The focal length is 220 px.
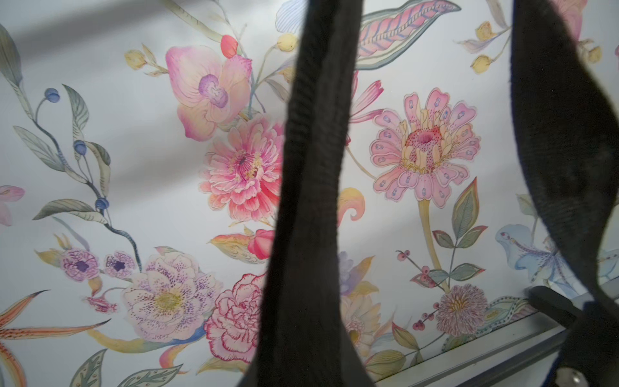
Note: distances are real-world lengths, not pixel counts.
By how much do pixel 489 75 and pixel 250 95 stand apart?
11.13 inches

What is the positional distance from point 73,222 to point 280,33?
0.933 ft

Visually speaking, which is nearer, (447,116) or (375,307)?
(447,116)

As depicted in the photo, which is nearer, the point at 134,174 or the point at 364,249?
the point at 134,174

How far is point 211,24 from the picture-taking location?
0.694ft

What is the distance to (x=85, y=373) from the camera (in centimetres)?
27.0

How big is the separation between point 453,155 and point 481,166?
1.91 inches

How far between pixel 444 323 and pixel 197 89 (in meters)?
0.452

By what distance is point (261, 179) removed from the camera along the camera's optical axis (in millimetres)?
250

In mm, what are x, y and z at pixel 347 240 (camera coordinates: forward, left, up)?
(285, -54, -63)

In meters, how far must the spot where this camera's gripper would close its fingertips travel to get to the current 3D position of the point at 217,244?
0.196

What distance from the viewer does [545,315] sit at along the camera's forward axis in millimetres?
333

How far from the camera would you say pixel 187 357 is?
0.286 m

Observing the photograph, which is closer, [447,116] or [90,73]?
[90,73]

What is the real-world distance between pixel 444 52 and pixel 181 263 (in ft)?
1.249

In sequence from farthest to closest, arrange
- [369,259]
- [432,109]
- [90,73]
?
[369,259] > [432,109] > [90,73]

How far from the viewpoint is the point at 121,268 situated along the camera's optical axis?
24.8cm

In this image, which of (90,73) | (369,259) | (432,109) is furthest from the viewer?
(369,259)

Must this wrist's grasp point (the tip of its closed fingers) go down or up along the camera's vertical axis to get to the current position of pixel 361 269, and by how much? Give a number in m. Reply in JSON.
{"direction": "down", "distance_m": 0.053}

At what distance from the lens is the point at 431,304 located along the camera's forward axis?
1.076 ft

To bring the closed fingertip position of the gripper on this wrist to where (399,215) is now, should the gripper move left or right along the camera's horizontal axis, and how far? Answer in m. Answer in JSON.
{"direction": "right", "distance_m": 0.123}

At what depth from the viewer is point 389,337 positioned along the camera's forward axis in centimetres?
32.7

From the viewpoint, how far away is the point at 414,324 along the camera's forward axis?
0.330 m

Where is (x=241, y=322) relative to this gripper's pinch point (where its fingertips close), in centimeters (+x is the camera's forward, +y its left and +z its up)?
(19.2, 8.6, -11.5)

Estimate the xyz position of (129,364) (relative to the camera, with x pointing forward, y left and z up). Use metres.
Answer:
(0.276, 0.226, -0.210)

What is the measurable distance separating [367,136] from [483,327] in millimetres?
348

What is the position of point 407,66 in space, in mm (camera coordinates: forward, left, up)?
(245, -114, 130)
